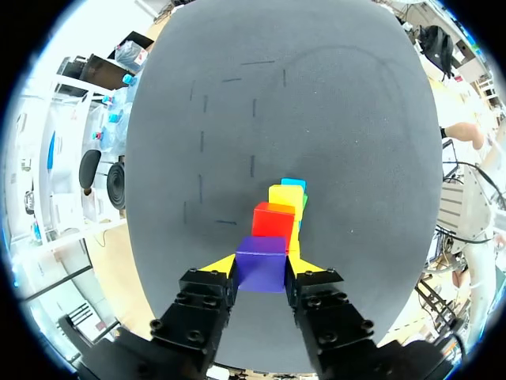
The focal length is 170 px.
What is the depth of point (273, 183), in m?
0.236
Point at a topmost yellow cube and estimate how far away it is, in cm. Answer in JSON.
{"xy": [281, 194], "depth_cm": 14.8}
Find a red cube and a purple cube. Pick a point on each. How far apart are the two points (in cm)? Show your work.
Red cube: at (273, 219), depth ≈ 12.3 cm
Purple cube: at (261, 256), depth ≈ 9.4 cm
Gap in the image plane ≈ 2.0 cm
Depth gap = 12.3 − 9.4 = 2.9 cm
Straight-line distance = √(gap in the image plane² + depth gap²) = √(2.0² + 2.9²) = 3.5 cm
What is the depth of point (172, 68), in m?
0.243
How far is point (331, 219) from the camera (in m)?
0.228
